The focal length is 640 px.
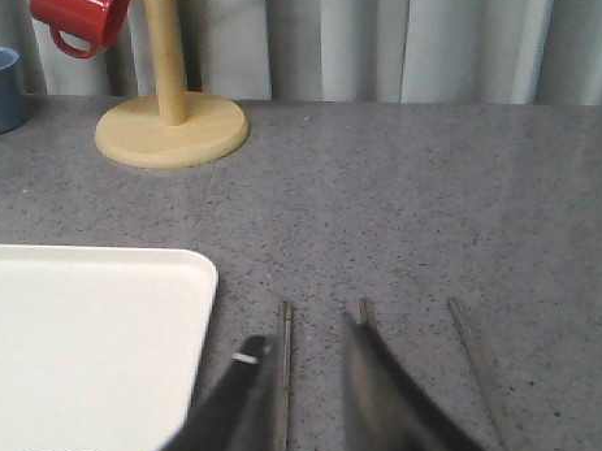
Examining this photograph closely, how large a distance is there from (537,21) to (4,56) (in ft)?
1.743

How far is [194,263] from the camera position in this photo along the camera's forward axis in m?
0.455

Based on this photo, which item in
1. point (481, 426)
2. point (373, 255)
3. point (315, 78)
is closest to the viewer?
point (481, 426)

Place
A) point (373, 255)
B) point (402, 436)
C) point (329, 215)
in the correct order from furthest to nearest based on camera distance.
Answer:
point (329, 215) > point (373, 255) > point (402, 436)

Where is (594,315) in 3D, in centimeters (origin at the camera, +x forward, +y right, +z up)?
(43.0, 19.5, -5.9)

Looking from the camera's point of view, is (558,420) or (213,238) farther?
(213,238)

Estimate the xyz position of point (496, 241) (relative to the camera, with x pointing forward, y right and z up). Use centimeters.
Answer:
(49.4, 15.0, -1.2)

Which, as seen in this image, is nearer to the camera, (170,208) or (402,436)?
(402,436)

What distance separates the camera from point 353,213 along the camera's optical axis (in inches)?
20.54

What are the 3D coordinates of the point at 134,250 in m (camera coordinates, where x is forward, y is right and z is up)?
(0.458, -0.119, -0.018)

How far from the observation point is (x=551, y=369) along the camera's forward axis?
391 millimetres

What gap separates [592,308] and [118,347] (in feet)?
1.018

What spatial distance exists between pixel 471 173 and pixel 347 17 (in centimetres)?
20.9

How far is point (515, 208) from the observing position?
20.90 inches

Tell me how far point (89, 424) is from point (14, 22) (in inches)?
20.05

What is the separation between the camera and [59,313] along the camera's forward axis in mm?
422

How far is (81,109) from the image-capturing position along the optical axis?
67.0cm

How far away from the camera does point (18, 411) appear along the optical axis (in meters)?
0.360

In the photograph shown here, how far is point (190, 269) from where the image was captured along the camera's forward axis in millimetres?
456

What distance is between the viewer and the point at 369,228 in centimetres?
50.7

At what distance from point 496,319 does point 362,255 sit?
0.346 feet

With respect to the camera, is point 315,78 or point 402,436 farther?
point 315,78

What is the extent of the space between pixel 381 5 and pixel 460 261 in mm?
310
